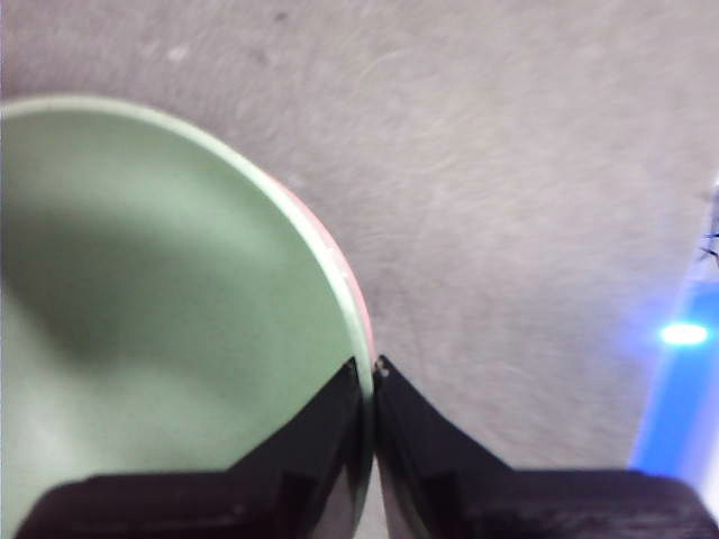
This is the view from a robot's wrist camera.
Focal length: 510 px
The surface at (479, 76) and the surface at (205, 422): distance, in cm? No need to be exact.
Estimated: 22 cm.
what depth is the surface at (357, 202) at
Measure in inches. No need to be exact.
Looks like 10 in.
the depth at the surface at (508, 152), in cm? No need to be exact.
The depth is 27 cm.
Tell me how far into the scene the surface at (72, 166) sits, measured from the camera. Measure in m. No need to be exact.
The depth is 0.14 m.
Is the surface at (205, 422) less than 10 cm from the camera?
No.
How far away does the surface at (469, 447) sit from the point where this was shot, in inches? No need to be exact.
Roughly 3 in.
